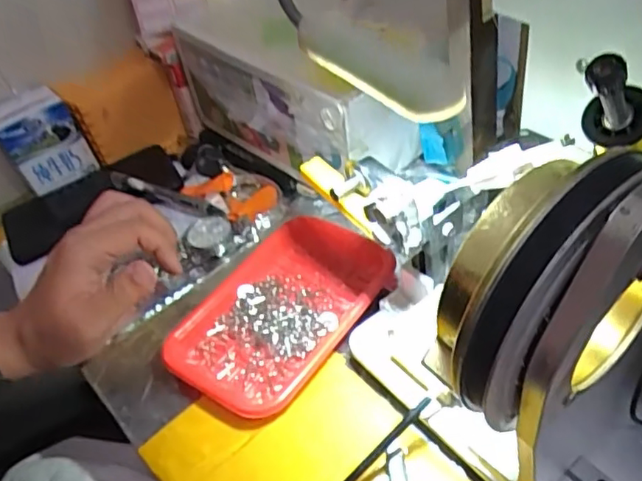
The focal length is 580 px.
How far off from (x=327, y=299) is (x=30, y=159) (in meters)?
0.34

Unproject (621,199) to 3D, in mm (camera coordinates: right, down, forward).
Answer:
(94, -13, 175)

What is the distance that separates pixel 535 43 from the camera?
1.133 feet

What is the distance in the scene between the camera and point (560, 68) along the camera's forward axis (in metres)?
0.37

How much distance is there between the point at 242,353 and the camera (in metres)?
0.43

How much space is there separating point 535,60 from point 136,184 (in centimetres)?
38.9

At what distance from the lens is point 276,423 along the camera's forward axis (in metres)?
0.38

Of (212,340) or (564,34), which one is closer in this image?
(564,34)

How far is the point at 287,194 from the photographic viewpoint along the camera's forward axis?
1.912 ft

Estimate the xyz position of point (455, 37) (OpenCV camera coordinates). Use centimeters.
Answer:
(13.0, -19.5, 56.1)

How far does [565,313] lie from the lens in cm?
18.6

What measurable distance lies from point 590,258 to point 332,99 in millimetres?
311

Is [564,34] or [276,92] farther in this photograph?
[276,92]

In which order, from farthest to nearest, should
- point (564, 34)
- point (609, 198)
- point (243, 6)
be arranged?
1. point (243, 6)
2. point (564, 34)
3. point (609, 198)

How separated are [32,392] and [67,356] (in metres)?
0.23

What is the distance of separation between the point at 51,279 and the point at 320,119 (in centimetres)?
23.0

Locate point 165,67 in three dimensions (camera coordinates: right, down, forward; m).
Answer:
(-0.157, -0.175, 0.617)

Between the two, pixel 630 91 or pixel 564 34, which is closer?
pixel 630 91

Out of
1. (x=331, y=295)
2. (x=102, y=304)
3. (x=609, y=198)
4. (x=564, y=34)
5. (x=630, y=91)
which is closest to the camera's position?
(x=609, y=198)

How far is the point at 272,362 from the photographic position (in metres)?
0.41

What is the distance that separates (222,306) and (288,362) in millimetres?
78

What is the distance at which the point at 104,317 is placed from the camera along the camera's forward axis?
40.8 cm

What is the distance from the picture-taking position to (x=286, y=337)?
42.3 centimetres
